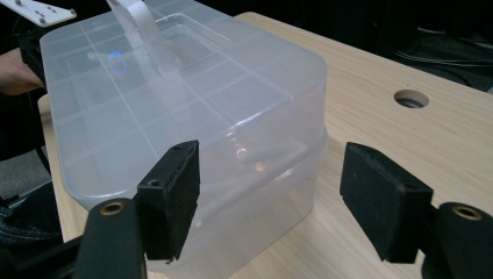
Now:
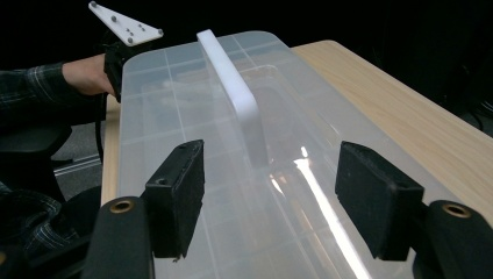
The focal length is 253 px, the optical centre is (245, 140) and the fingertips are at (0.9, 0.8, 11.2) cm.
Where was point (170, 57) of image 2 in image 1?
[84, 27]
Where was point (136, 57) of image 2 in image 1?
[51, 32]
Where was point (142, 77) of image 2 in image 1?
[63, 48]
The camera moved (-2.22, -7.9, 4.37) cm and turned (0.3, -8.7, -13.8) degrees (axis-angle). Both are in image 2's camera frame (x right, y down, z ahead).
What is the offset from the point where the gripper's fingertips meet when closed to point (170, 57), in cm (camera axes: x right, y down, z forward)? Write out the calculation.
Match in image 1: (84, 27)
Lens distortion: small
With the camera's turn undone = (84, 27) rotated by (-0.3, 8.7, 13.8) degrees = (162, 8)
Disparity in y = 8 − 57 = -49 px
Pixels from centre = 8 − 140 = -132 px
Depth = (focal length × move down − pixels from centre × move ahead) ÷ disparity = (253 × (-7.9) − (-132) × 4.37) ÷ (-49) = (-1998.7 − (-576.84)) ÷ (-49) = -1421.86 ÷ (-49) = 29.0 cm
Right of the camera = (x − centre x) × depth ÷ focal length = (170 − 245) × 29.0 ÷ 253 = -8.6 cm
Down from the camera = (y − centre y) × depth ÷ focal length = (57 − 140) × 29.0 ÷ 253 = -9.5 cm
From the fingertips = (right, down, depth) − fingertips = (-8.6, -9.5, 29.0) − (0.9, 0.8, 11.2) = (-9.5, -10.3, 17.8) cm
If I closed now, would that point be between the fingertips? no
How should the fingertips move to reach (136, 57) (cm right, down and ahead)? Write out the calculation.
Match in image 1: (51, 32)
Lens distortion: small
With the camera's turn undone = (51, 32) rotated by (-0.3, 8.7, 13.8) degrees = (133, 8)
Disparity in y = 8 − 57 = -49 px
Pixels from centre = 8 − 140 = -132 px
Depth = (focal length × move down − pixels from centre × move ahead) ÷ disparity = (253 × (-7.9) − (-132) × 4.37) ÷ (-49) = (-1998.7 − (-576.84)) ÷ (-49) = -1421.86 ÷ (-49) = 29.0 cm
Right of the camera = (x − centre x) × depth ÷ focal length = (136 − 245) × 29.0 ÷ 253 = -12.5 cm
Down from the camera = (y − centre y) × depth ÷ focal length = (57 − 140) × 29.0 ÷ 253 = -9.5 cm
From the fingertips = (right, down, depth) − fingertips = (-12.5, -9.5, 29.0) − (0.9, 0.8, 11.2) = (-13.4, -10.3, 17.8) cm
If I closed now, would that point be between the fingertips? no
